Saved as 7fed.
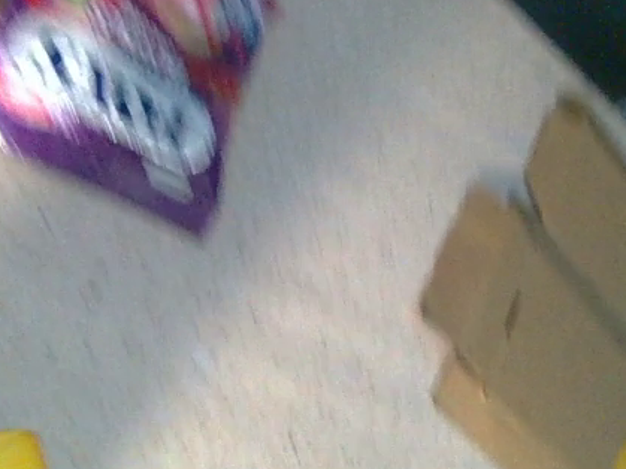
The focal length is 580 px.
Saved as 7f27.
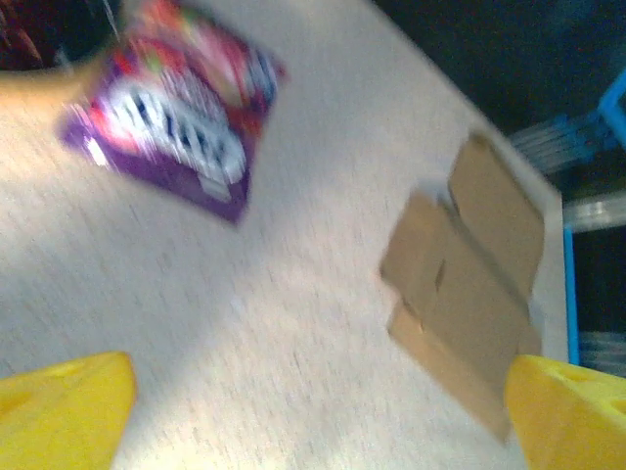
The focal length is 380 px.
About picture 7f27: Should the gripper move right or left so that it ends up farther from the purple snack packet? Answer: right
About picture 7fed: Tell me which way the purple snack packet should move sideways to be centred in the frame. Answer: right
